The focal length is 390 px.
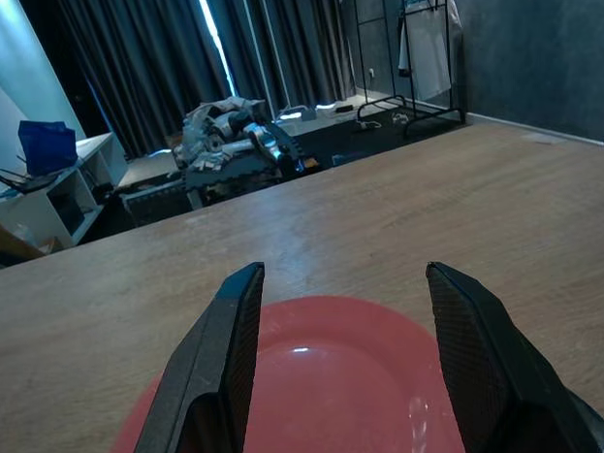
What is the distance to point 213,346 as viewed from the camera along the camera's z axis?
0.073 metres

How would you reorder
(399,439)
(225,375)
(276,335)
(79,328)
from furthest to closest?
(79,328) > (276,335) > (399,439) > (225,375)

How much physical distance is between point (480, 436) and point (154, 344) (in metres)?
0.285

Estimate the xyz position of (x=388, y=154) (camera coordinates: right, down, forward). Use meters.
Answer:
(0.126, -0.105, 0.577)

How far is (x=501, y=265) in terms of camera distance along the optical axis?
11.79 inches

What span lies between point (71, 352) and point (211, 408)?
32.4 centimetres

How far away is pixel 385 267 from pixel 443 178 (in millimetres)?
180

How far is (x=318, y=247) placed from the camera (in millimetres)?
385

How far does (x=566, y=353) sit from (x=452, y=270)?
0.173m

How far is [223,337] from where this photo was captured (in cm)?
7.5

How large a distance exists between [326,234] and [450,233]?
0.392ft

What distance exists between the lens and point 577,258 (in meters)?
0.288

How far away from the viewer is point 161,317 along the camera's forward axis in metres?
0.343

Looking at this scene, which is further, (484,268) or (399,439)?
(484,268)

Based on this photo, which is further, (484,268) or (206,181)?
(206,181)

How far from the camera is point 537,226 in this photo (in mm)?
333

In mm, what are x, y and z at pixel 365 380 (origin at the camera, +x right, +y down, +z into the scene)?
(37, 89, 229)

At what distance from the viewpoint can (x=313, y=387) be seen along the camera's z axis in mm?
232

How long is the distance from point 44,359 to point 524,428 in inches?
14.63

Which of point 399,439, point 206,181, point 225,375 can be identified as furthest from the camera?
point 206,181

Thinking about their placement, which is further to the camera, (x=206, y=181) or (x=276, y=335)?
(x=206, y=181)

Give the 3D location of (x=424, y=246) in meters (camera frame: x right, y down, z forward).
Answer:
(0.106, 0.018, 0.343)

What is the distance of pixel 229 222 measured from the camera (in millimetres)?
491
